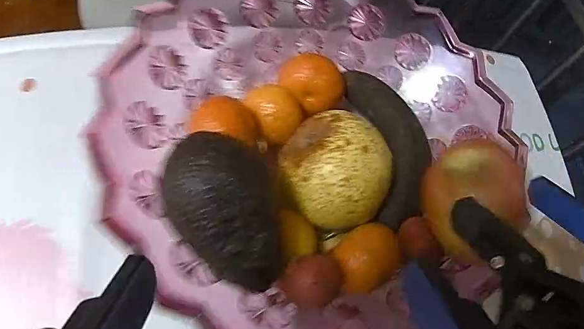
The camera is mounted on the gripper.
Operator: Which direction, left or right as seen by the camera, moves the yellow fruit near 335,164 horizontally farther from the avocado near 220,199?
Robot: right
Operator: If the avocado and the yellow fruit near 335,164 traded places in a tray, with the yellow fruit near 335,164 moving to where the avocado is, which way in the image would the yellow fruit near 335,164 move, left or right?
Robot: left
